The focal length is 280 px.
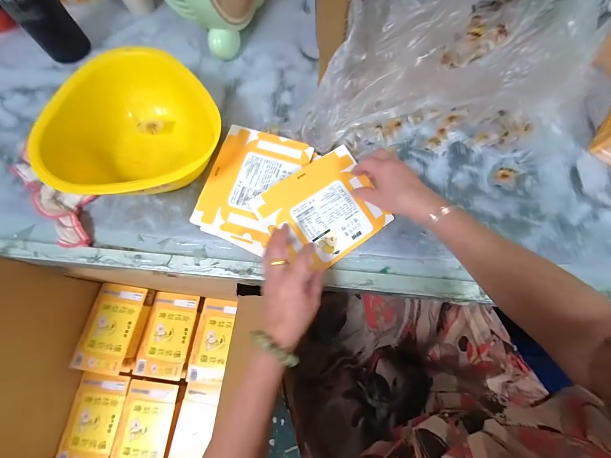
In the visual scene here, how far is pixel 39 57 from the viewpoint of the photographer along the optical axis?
53.4 centimetres

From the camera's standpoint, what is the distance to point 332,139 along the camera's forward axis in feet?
1.40

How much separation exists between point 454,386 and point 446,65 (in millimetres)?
482

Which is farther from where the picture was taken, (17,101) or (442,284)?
(17,101)

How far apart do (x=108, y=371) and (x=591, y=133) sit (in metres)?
0.99

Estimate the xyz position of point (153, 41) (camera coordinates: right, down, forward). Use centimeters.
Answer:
(-29.2, -36.0, 54.3)

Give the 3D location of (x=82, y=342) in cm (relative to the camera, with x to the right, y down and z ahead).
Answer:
(-45.5, 23.2, 57.5)

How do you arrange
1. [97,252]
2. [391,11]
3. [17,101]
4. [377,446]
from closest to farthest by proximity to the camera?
1. [377,446]
2. [391,11]
3. [97,252]
4. [17,101]

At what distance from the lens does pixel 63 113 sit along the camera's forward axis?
377mm

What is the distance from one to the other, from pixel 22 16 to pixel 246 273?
1.794 feet

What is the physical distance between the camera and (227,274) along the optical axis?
405 mm

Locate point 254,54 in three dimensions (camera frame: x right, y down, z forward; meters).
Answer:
(-0.096, -0.332, 0.537)

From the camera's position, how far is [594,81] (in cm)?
49.4

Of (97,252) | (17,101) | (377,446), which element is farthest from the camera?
(17,101)

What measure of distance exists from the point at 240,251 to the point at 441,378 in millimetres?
339

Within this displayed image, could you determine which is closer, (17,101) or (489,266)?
(489,266)

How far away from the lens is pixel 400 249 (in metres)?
0.42

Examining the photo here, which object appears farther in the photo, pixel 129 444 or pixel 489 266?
pixel 129 444

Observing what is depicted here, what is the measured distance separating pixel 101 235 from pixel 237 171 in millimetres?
226

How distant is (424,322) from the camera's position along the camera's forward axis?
488 millimetres

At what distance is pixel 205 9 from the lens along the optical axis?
45.2 centimetres

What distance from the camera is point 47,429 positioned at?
556mm

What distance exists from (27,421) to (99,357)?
144mm
